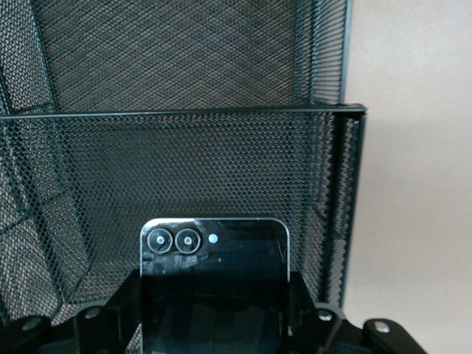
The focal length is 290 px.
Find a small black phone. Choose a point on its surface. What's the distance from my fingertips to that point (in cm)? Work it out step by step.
Where the fingertips would meet: at (219, 282), depth ≈ 16.4 cm
Small black phone: at (215, 273), depth ≈ 14.0 cm
Ahead = object depth - fingertip depth = 14.0 - 16.4 = -2.4 cm
Right of the fingertips ≈ 0.0 cm
Down from the fingertips ≈ -1.3 cm
Distance = √(ahead² + right² + down²) = √((-2.4)² + 0.0² + (-1.3)²) = 2.7 cm
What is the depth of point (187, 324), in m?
0.136
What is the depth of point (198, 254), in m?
0.141
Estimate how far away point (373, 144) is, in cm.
31.3
